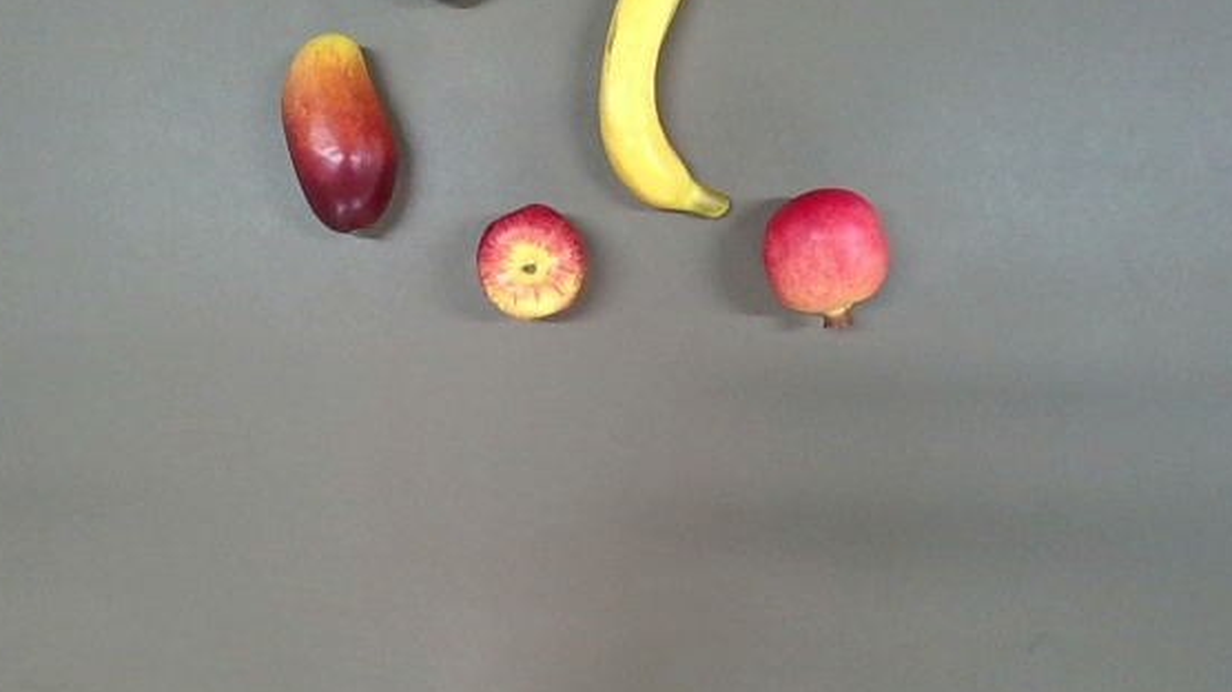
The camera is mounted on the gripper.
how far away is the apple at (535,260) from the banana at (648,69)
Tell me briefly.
Estimated: 13.8 cm.

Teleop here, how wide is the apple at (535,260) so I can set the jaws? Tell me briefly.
Roughly 6.8 cm.

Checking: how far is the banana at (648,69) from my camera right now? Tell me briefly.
Roughly 53.3 cm from the viewpoint.

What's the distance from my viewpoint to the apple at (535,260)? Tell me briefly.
Roughly 53.4 cm.

